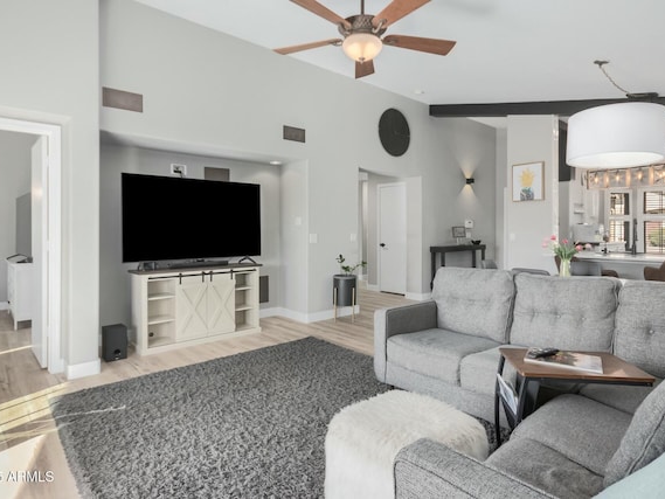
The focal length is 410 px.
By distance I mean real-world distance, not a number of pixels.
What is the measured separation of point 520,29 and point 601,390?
10.6 feet

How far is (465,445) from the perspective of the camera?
146 cm

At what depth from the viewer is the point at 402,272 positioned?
24.2 feet

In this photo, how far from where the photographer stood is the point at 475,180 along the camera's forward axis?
7.99 metres

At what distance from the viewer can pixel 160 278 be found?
4156 millimetres

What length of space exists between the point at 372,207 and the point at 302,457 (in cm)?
617

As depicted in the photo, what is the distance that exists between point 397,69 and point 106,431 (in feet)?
15.7

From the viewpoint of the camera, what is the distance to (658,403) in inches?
39.7

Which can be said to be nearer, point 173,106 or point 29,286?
point 173,106

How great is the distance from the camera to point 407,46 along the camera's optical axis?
3258 mm

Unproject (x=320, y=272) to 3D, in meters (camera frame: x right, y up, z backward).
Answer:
(-0.15, -0.31, -5.48)

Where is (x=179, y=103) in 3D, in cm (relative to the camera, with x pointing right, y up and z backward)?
(-153, 146, -417)

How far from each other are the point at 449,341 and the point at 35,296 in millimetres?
3636

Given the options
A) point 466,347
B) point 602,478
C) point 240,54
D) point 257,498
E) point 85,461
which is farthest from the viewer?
point 240,54

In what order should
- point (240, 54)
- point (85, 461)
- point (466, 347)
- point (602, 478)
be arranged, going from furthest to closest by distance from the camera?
point (240, 54)
point (466, 347)
point (85, 461)
point (602, 478)

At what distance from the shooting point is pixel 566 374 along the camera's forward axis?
1692mm

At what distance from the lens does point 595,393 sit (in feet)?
6.27

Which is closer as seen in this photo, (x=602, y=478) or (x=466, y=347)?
(x=602, y=478)

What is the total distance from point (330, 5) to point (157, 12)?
1.72 meters

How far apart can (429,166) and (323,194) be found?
246cm

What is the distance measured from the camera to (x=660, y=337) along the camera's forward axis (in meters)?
2.14

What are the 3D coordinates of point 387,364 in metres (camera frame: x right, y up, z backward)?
(0.41, -0.85, -3.03)

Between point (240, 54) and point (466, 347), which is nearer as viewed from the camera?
point (466, 347)
